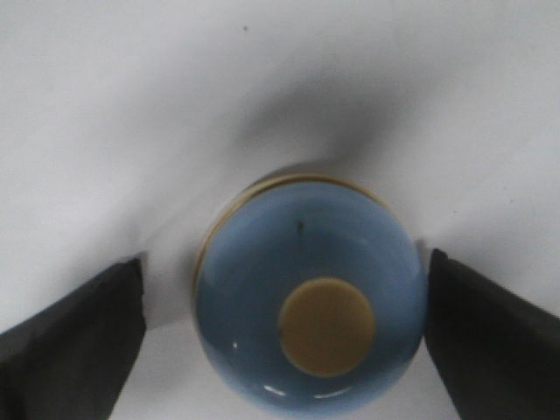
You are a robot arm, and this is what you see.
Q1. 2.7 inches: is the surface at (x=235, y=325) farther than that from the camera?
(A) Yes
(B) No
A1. (A)

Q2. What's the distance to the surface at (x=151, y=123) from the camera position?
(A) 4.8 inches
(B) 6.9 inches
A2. (A)

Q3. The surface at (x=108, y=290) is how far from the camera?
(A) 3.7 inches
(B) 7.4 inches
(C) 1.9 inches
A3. (A)

